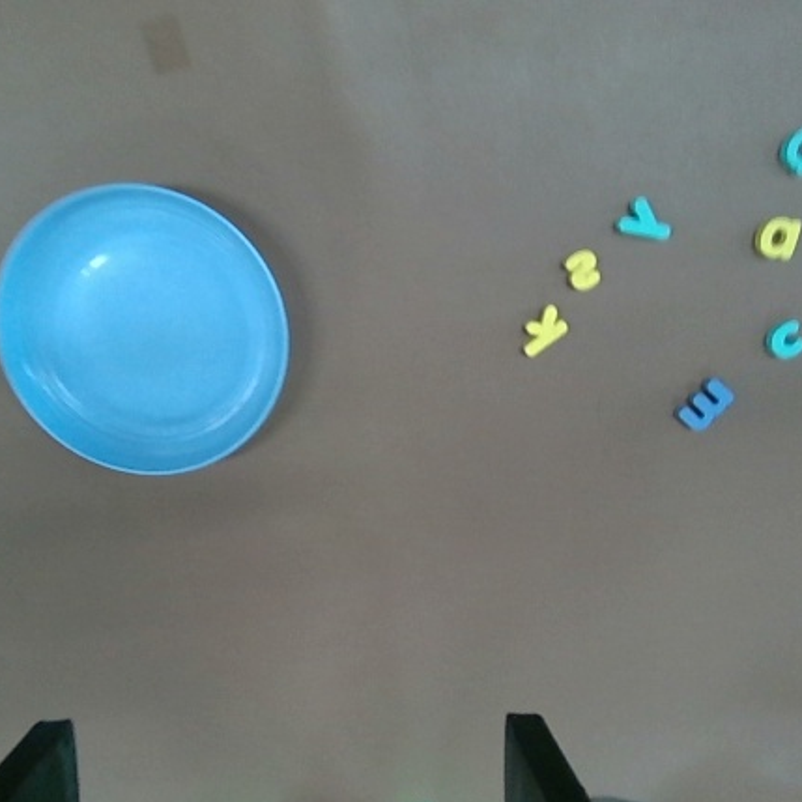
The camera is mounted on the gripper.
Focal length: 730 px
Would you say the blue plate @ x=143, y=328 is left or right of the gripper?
Left.

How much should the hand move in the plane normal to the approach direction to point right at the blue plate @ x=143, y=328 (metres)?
Left by 0.128 metres; up by 0.122 metres.

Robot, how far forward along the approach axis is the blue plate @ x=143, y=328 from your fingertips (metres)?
0.351 metres.

